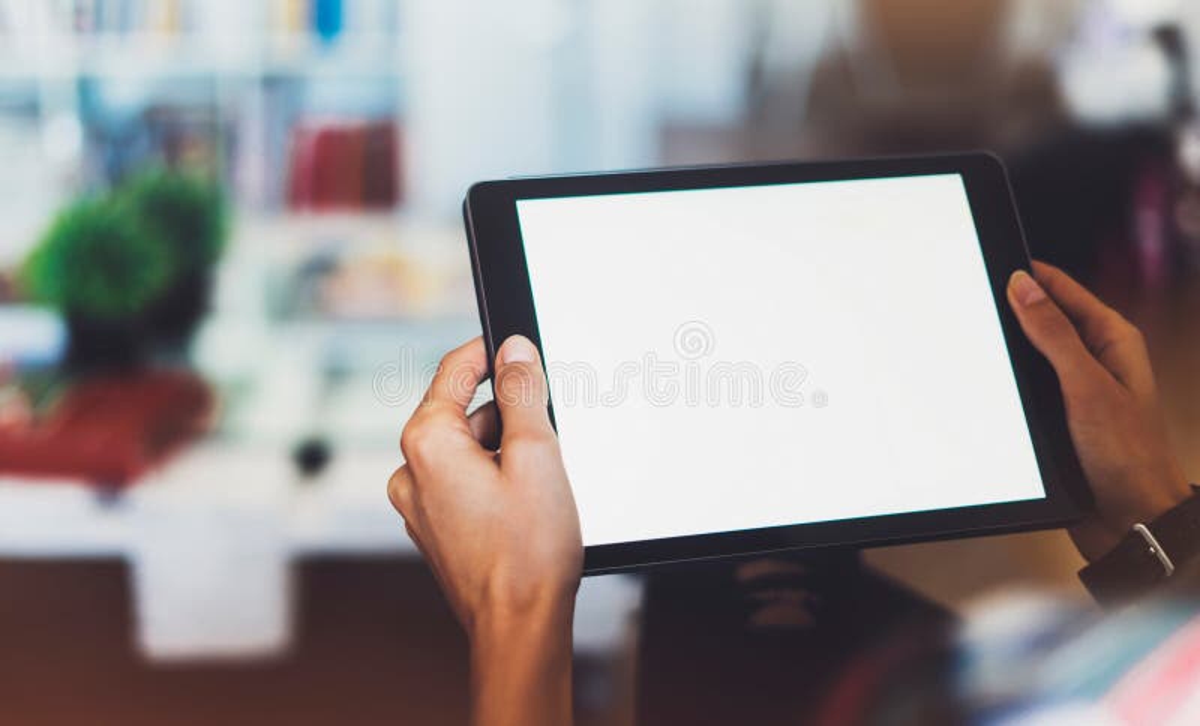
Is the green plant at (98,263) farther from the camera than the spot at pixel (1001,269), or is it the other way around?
Farther: the green plant at (98,263)
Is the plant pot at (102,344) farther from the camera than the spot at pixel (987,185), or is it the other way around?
Farther: the plant pot at (102,344)
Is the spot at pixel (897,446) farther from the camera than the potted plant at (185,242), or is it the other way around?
Farther: the potted plant at (185,242)
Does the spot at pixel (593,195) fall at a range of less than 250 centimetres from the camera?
yes
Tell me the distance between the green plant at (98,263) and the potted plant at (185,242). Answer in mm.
approx 182 millimetres
